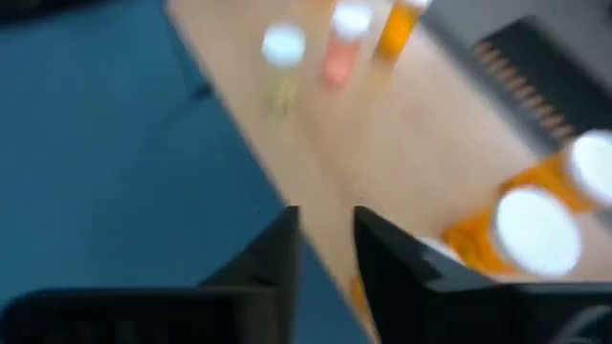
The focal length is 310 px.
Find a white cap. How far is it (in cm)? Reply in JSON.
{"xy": [536, 233], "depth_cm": 15.9}
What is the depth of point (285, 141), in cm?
24.0
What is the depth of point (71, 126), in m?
0.39
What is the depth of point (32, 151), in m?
0.37
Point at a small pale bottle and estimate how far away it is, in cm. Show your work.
Pixel: (351, 18)
Opposite edges: (329, 38), (360, 48)
Size in pixels = sqrt((360 - 329)^2 + (48 - 38)^2) = 33 px
Physical size: about 2.3 cm
Distance from the camera = focal length * physical size / size in pixels = 310 * 2.3 / 33 = 21.6 cm
